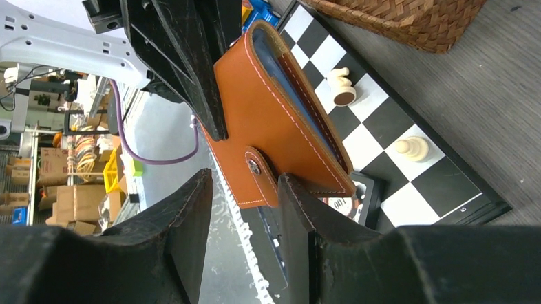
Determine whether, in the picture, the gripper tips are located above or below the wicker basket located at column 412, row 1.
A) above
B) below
B) below
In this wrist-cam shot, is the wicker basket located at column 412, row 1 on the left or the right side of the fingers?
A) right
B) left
A) right
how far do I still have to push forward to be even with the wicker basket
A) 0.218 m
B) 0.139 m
A) 0.218 m
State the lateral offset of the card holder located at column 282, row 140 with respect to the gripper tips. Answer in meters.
0.017 m right
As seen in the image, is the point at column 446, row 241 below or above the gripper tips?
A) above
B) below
B) below
